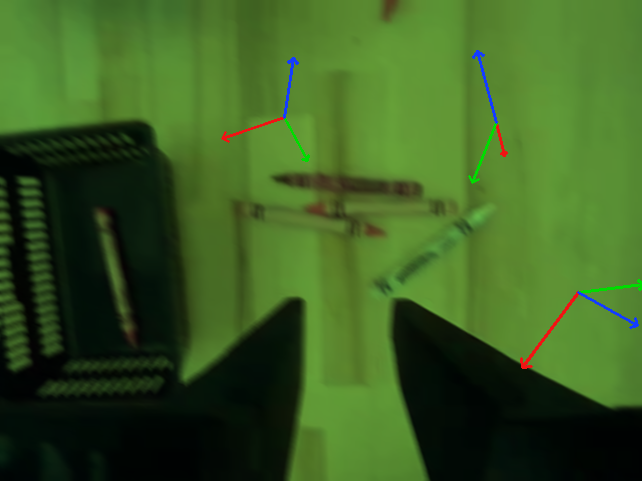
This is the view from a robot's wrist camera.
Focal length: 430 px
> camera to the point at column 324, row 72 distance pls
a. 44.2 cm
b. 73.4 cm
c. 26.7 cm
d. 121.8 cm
c
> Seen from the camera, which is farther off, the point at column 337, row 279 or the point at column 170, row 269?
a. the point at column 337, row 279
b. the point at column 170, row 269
a
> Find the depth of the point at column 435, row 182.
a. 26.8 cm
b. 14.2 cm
a
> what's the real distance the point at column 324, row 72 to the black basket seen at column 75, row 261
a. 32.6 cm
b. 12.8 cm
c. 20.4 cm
c
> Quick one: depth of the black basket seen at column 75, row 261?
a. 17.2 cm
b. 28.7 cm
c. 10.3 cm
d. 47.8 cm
b
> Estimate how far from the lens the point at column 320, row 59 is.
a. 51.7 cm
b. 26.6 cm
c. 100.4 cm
b
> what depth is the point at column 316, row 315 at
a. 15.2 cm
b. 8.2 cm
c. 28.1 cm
c
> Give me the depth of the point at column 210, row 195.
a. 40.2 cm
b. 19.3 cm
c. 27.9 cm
c
